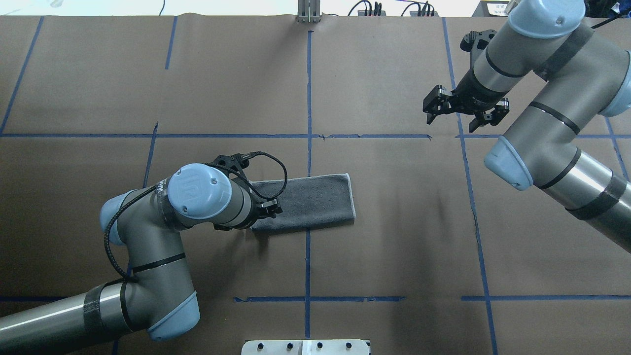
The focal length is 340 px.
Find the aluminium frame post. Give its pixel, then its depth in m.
(308, 11), 0.990 m
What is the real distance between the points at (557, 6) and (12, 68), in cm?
127.5
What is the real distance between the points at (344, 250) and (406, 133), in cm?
34.6
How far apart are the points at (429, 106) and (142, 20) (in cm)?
88.6
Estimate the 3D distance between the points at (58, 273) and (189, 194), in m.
0.530
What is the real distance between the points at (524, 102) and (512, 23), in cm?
55.8
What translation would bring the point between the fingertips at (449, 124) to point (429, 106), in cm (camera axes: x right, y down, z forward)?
-6.5, -2.3, -6.5
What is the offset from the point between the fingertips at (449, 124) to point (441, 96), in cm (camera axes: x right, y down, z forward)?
-5.2, -3.6, -9.6
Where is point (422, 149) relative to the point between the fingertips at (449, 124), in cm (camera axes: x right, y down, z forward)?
-1.1, 4.2, 15.3
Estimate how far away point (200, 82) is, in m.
0.948
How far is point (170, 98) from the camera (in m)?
0.933
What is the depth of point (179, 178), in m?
0.478
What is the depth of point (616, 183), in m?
0.453
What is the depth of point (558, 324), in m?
0.739
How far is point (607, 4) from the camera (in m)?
1.113
